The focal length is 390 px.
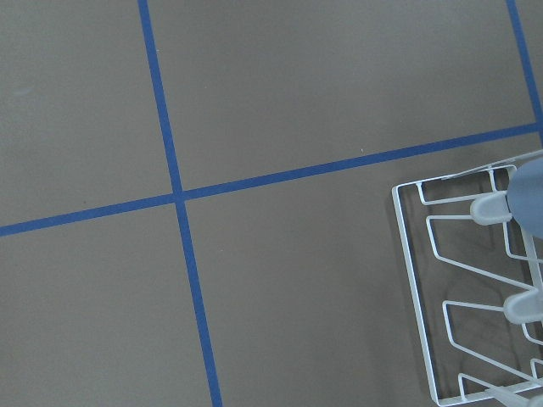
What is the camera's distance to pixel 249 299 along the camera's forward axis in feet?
1.359

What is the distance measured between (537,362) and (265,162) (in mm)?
356

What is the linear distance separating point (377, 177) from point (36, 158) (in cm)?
36.8

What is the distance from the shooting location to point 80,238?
41.7cm

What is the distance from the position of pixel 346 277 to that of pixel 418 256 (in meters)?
0.080

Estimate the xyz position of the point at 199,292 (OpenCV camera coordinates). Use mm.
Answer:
(-75, 92, 414)

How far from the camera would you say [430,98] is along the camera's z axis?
0.431 m

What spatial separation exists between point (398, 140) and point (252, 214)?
17.7cm

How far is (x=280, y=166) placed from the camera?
0.424 meters

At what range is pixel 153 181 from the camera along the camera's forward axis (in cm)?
42.2

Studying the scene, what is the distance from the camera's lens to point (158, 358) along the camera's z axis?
0.409 meters

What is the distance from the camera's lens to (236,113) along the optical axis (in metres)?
0.428

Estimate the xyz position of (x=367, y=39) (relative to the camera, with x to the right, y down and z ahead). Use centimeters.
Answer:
(10.6, -18.3, 43.5)

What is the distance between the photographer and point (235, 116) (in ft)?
1.402

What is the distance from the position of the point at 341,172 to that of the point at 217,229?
0.146 m

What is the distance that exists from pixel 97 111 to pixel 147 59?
7.8cm

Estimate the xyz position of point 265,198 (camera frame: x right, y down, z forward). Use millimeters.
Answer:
(-7, -7, 422)

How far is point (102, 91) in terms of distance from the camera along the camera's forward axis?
1.403 feet
